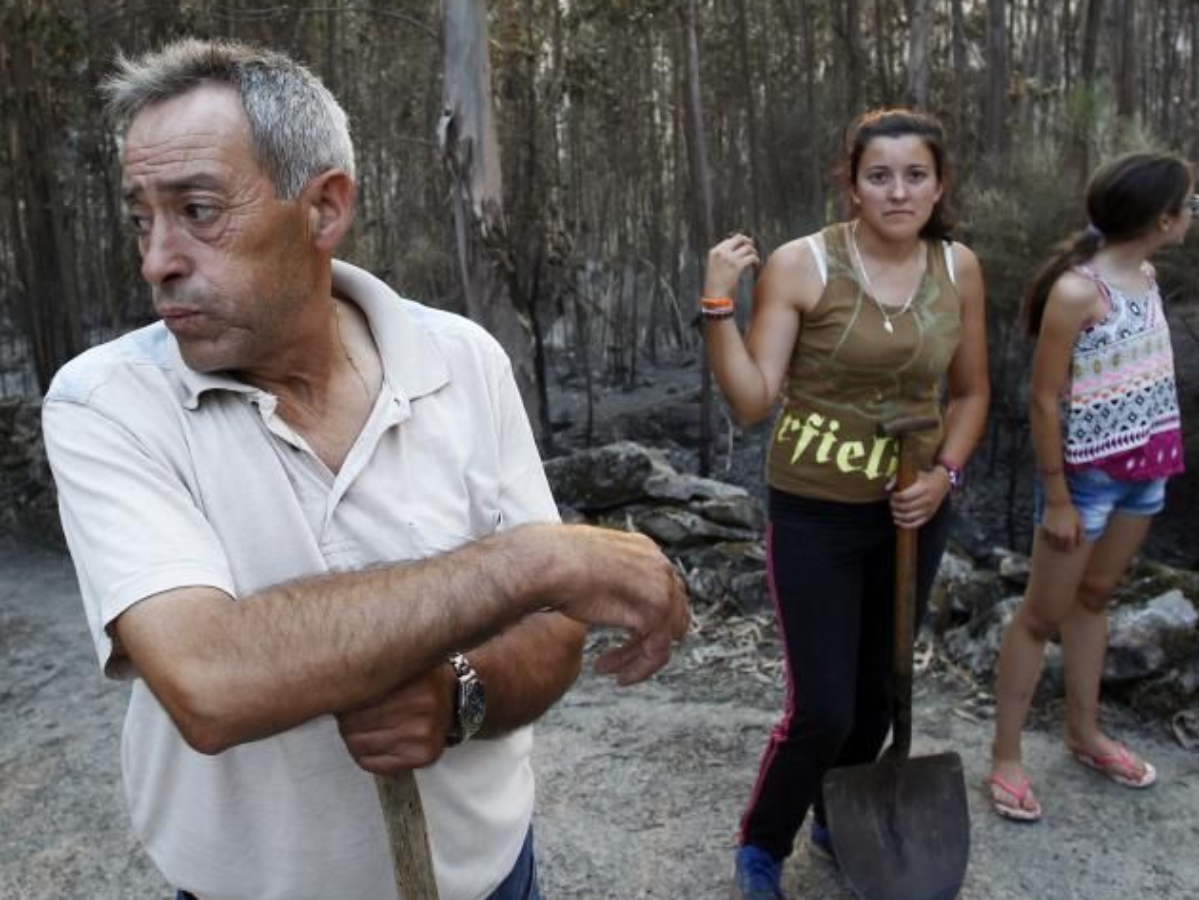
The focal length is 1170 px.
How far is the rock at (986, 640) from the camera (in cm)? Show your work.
Edges: (1018, 595), (985, 685)
True size ≈ 32.1 cm
Size in the image = √((1018 - 985)² + (685 - 595)²) = 96 px
Depth = focal length × true size / size in the image = 1170 × 32.1 / 96 = 391.2 cm
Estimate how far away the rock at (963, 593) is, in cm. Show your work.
Edges: (969, 556), (933, 640)
True size ≈ 32.2 cm
Size in the image = √((969 - 933)² + (640 - 556)²) = 91 px
Depth = focal length × true size / size in the image = 1170 × 32.2 / 91 = 414.0 cm
